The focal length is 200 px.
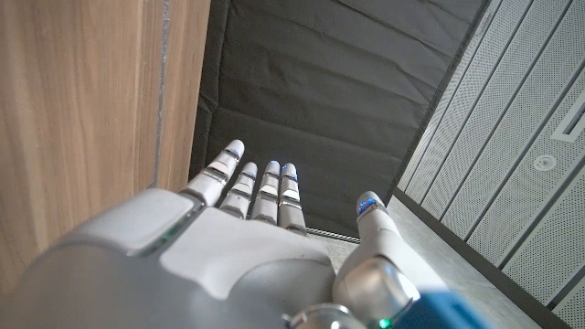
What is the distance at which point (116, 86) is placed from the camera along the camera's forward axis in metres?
0.29

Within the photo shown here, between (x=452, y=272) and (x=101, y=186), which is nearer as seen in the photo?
(x=101, y=186)

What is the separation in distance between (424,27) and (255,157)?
69.2cm

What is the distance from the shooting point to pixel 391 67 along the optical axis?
0.70 meters

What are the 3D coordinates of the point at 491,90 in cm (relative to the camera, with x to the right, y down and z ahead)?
(120.9, -46.3, 126.6)

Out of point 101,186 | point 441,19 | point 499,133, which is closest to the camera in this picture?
point 101,186

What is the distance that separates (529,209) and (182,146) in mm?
1512

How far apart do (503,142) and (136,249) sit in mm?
1626

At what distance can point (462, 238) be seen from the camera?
1.23m

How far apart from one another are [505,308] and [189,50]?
151.4cm

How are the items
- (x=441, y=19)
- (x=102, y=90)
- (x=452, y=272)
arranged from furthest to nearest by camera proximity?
1. (x=452, y=272)
2. (x=441, y=19)
3. (x=102, y=90)

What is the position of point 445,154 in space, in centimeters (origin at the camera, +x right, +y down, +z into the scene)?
(107.6, -11.3, 147.1)

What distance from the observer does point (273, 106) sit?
0.70 meters

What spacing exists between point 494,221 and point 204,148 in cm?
147.1

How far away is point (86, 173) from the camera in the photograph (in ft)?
0.90

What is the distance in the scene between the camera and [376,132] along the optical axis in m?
0.77

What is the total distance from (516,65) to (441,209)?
0.87 m

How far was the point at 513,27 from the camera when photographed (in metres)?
1.23

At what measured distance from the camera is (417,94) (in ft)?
2.43

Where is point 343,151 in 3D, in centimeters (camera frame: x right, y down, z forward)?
(18.2, -7.3, 78.5)

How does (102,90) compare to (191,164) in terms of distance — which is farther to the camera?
(191,164)

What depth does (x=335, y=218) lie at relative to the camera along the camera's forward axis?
2.937 ft
